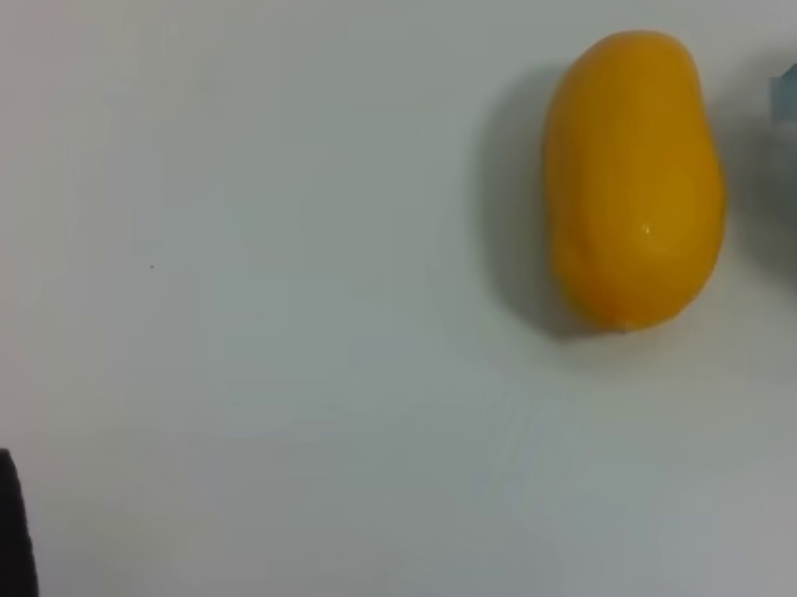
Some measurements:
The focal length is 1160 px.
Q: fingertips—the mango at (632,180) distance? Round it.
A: Roughly 19 centimetres.
